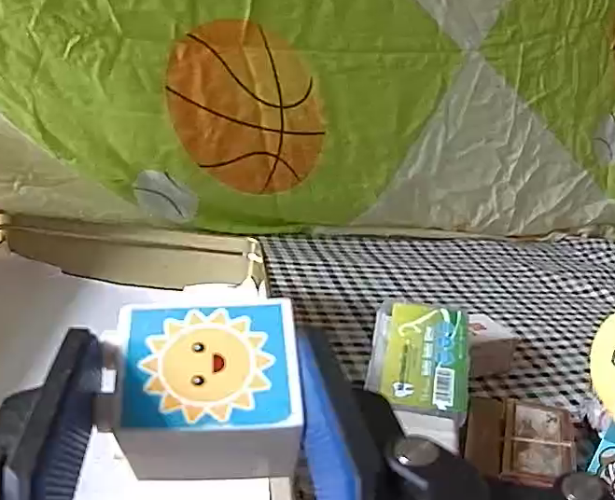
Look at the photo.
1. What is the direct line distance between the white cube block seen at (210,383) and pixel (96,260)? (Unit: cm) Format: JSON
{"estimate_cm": 30.9}
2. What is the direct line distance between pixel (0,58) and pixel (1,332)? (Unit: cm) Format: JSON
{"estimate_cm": 26.6}
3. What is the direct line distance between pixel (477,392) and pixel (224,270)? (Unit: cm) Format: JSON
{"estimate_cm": 19.1}
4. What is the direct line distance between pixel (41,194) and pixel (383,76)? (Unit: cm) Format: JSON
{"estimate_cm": 34.8}
